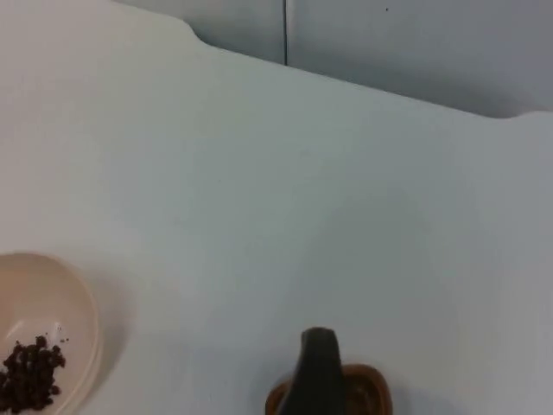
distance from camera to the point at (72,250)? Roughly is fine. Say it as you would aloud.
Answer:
nineteen inches
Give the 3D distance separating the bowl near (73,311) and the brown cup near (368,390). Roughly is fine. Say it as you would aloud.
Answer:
ten inches
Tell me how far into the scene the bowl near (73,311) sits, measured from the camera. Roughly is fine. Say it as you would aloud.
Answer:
eighteen inches
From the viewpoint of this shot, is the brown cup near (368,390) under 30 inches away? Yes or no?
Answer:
yes
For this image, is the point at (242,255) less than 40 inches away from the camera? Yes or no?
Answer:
yes
